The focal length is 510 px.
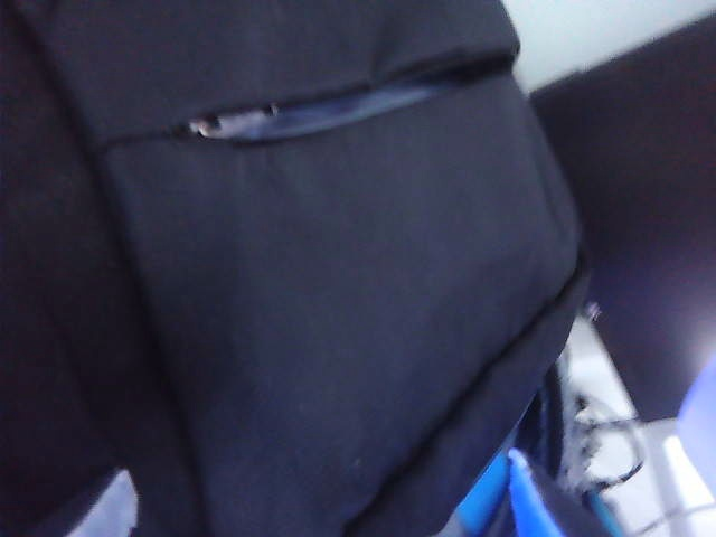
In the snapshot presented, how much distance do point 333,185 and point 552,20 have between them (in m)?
0.393

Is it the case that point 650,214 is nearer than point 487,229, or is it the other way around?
point 487,229

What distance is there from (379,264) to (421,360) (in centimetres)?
3.9

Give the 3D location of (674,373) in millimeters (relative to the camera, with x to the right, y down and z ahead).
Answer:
(369, 124, 614)

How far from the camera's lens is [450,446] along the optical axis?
0.600ft

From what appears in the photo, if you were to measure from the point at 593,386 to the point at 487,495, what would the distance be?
2.194 ft

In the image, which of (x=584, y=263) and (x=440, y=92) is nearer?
(x=440, y=92)

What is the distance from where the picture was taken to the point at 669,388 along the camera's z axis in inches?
25.10

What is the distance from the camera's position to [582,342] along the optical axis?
2.342 feet

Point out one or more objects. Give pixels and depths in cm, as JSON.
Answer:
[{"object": "blue-trimmed zipper slit", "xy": [314, 110], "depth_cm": 16.2}, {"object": "backpack", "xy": [314, 314], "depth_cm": 14.6}]

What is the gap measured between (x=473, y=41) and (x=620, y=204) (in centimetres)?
31.1

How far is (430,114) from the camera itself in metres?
0.208

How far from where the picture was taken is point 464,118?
22.3 centimetres

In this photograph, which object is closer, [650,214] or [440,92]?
[440,92]

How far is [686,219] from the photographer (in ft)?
1.505

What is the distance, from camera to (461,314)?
0.206m

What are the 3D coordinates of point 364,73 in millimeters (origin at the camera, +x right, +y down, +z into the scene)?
(-1, -69, 177)

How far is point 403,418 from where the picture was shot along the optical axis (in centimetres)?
17.2
